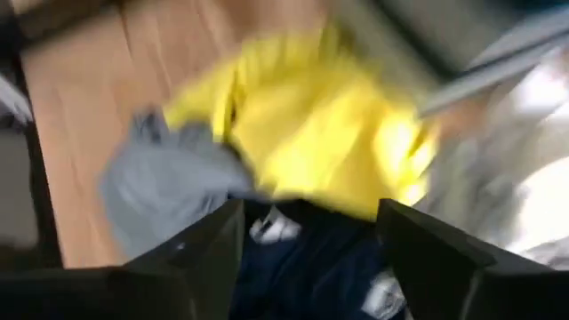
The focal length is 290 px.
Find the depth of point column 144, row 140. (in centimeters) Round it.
Point column 144, row 140 sits about 33 centimeters away.
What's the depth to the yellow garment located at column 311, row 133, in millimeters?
269 millimeters, roughly.
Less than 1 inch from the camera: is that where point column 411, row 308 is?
Nope
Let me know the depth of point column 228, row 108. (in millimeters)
Its depth is about 314 millimeters.
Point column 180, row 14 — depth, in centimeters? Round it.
The camera is 43 centimeters from point column 180, row 14.
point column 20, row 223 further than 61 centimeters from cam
Nope
